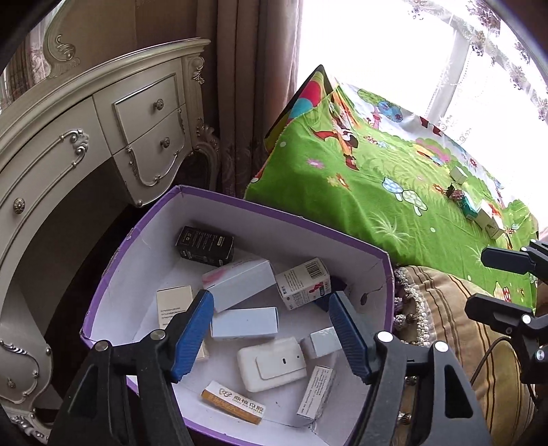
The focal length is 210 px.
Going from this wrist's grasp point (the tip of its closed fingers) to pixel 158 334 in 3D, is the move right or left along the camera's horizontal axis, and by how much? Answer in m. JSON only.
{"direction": "left", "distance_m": 0.045}

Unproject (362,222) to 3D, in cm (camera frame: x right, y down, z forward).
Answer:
(12.0, -1.9, 25.7)

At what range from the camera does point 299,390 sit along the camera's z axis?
0.23 m

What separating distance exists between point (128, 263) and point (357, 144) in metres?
0.47

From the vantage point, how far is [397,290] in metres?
0.23

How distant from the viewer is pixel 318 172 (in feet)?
0.89

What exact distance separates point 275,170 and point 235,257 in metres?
0.15

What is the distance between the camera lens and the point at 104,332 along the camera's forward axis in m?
0.18

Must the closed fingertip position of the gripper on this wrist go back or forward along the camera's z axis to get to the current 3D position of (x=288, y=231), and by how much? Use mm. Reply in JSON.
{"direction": "forward", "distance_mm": 139}

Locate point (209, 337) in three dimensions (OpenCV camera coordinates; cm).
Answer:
(-8.4, 13.7, 25.9)

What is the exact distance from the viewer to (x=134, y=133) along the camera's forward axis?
34.9cm

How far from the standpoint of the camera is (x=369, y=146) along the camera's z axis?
0.40 m

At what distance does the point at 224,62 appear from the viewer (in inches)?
17.31

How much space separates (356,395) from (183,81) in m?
0.73

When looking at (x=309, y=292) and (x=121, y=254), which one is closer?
(x=121, y=254)

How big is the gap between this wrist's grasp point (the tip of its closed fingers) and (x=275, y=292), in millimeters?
187

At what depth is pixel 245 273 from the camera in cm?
25.5

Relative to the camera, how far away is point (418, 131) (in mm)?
523

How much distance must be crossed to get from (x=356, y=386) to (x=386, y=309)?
0.308 ft

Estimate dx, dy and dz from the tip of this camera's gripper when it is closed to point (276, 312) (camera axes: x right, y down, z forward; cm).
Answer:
(0.8, 6.0, 12.5)

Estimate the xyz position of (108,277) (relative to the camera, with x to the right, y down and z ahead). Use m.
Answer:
(-0.187, 0.046, 0.188)

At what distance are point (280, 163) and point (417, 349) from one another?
0.875 feet

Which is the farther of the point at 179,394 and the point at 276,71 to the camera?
the point at 276,71

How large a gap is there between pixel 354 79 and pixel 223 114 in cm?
48.9

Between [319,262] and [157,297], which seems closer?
[157,297]

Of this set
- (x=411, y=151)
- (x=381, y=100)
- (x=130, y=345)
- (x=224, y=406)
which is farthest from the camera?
(x=381, y=100)

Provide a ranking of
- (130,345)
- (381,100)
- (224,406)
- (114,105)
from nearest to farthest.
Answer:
(130,345) < (224,406) < (114,105) < (381,100)
